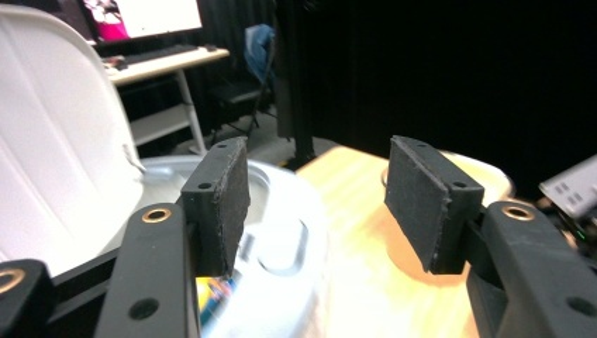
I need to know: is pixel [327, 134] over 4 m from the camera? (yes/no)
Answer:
No
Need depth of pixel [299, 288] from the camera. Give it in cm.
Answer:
It's about 14.3 cm away.
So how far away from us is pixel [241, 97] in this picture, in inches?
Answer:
Approximately 78.6 in.
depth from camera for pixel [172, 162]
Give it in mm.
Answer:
Roughly 256 mm.
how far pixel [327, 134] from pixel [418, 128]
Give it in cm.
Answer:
They're about 60.2 cm apart.
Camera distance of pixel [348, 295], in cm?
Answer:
Maybe 41.6 cm.
